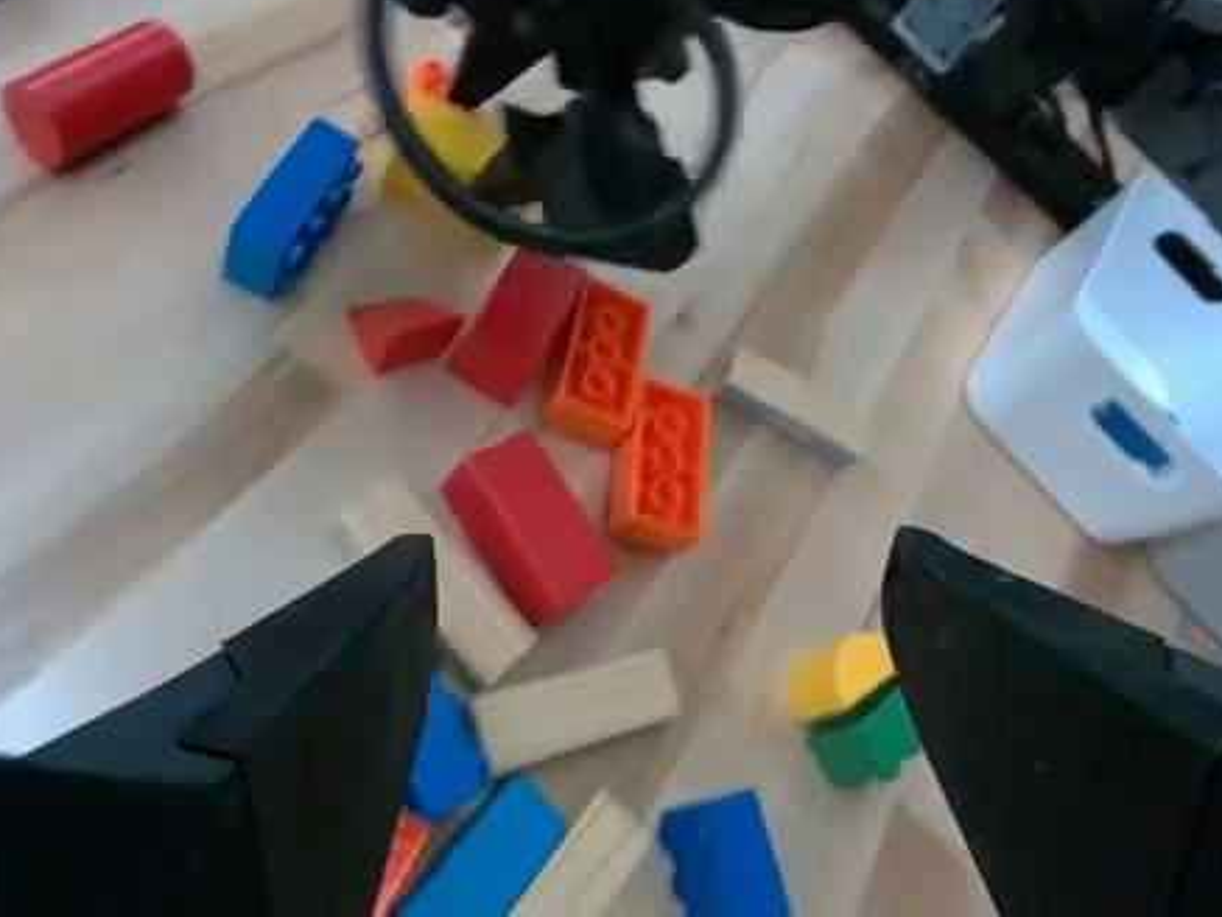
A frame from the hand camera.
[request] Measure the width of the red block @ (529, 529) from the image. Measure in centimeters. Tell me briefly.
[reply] Somewhere near 3.8 cm.
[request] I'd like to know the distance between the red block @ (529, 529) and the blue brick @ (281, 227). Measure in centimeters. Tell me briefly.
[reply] Just about 13.5 cm.
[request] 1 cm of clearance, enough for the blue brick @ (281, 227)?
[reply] nope
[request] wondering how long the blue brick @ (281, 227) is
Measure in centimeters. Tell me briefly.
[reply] About 6.9 cm.
